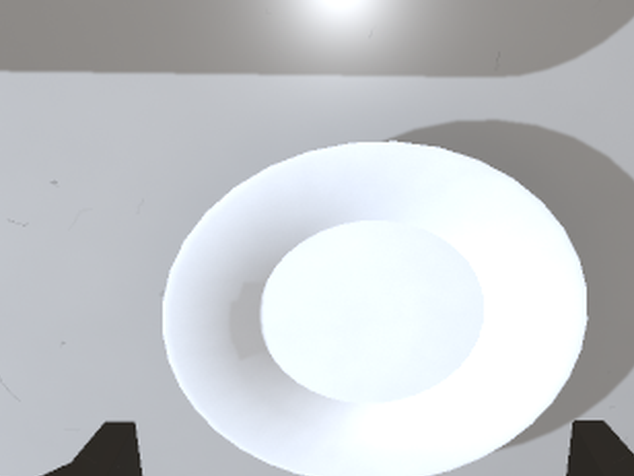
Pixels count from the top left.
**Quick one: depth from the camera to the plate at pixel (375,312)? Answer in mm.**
235 millimetres

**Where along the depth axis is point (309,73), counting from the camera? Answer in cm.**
19.7 centimetres

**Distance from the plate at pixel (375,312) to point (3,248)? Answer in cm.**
13.6 centimetres

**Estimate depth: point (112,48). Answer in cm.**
19.5 centimetres

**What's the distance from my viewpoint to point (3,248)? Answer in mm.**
230 millimetres

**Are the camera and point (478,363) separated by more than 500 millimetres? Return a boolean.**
False

